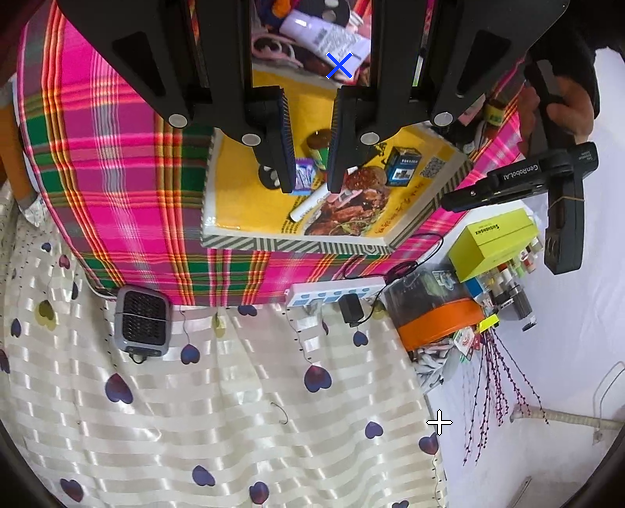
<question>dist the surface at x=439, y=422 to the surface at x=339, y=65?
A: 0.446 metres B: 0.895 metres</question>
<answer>B</answer>
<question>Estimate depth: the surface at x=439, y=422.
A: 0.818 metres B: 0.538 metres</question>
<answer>B</answer>
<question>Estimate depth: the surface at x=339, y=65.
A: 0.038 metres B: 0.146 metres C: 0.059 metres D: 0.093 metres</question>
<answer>B</answer>
